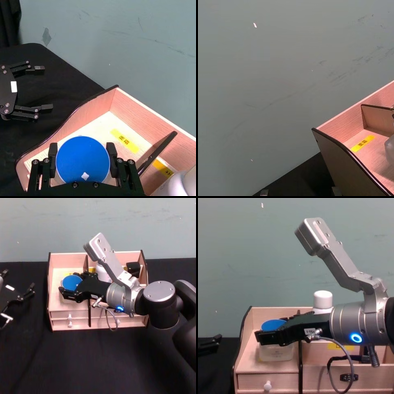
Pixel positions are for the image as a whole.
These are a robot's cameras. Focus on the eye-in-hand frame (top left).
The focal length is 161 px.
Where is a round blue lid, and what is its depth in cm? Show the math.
Position in the image: (82, 160)
Endpoints: (56, 159), (109, 159)
Apparent span = 109 - 56 = 53 px
True span ≈ 4.5 cm
Distance from the camera = focal length · true span / apparent span = 161 · 4.5 / 53 = 13.7 cm
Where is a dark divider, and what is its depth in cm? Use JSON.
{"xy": [155, 153], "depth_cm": 18.1}
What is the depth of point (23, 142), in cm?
32.9
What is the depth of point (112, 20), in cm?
39.4
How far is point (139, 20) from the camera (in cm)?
34.2
